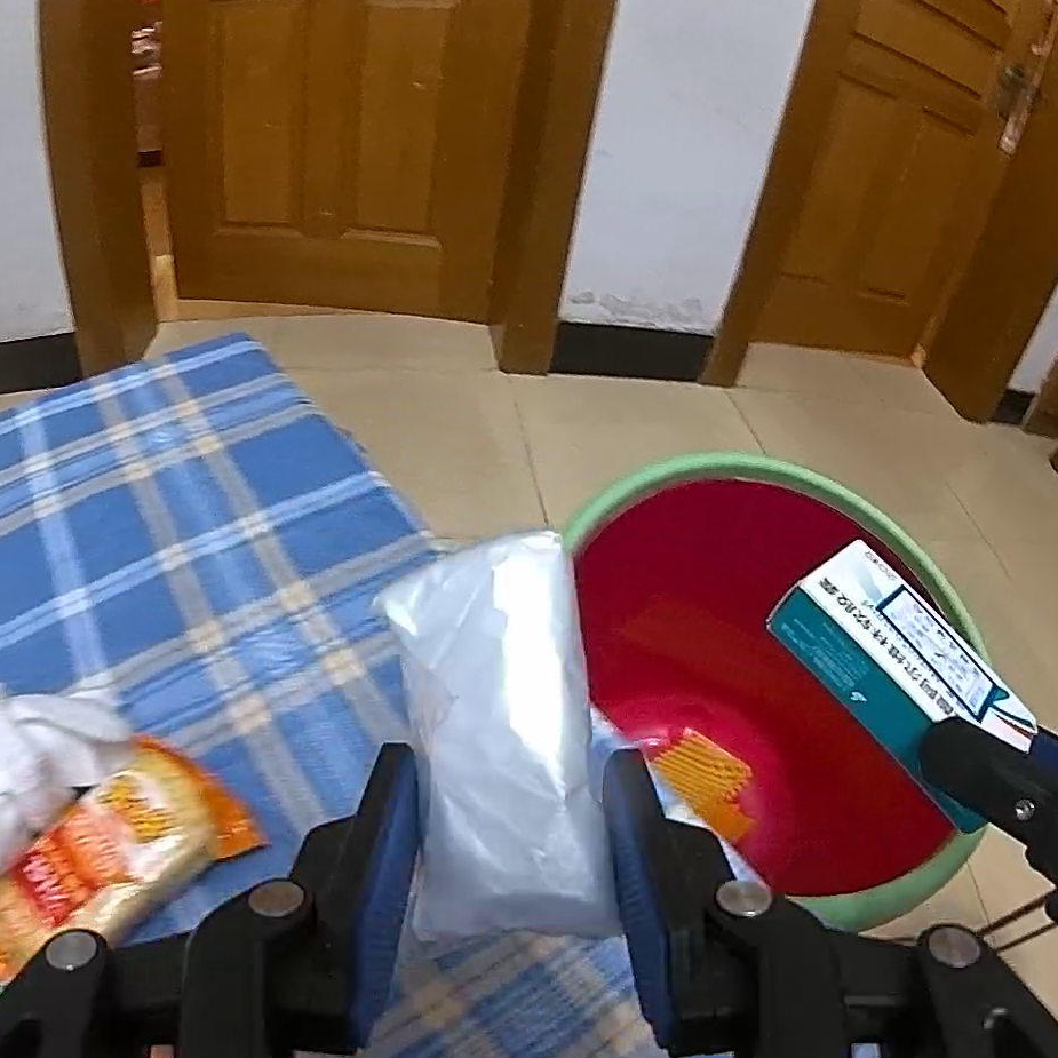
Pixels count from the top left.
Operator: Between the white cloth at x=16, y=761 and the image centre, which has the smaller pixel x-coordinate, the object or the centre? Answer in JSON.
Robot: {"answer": "the object"}
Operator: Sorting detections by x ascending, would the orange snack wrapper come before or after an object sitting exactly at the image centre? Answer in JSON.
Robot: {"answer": "before"}
